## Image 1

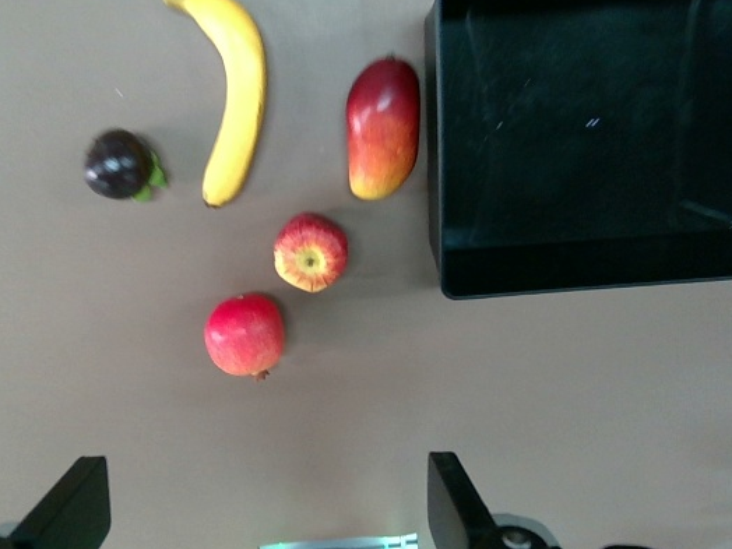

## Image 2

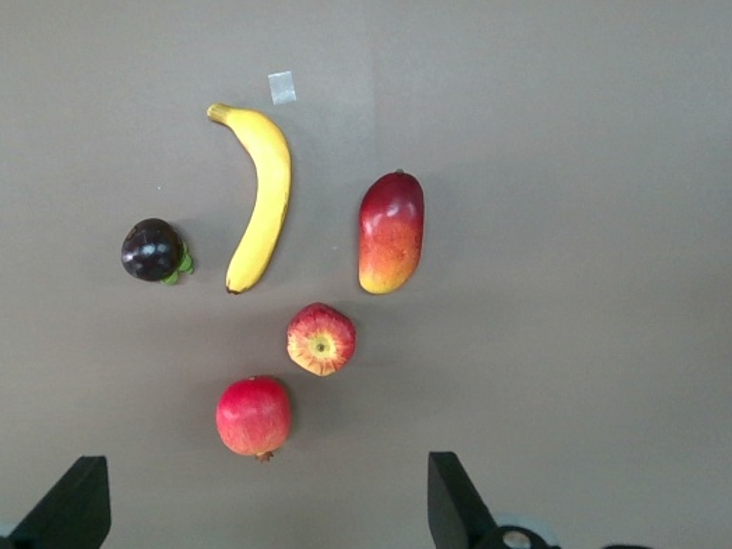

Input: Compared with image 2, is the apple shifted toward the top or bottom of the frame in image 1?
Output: top
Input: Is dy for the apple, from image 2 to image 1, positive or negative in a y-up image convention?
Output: positive
